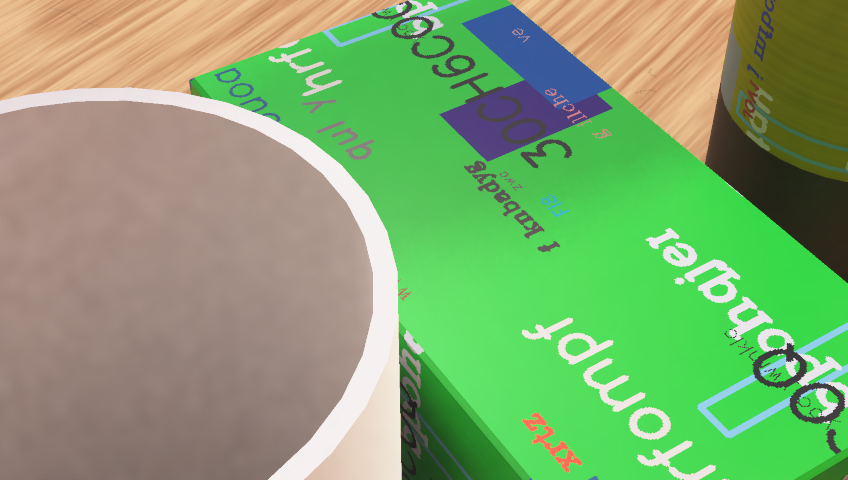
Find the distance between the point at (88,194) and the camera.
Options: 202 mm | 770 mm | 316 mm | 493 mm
202 mm
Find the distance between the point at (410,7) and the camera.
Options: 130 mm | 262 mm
262 mm
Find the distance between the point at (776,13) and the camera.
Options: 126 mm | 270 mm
270 mm
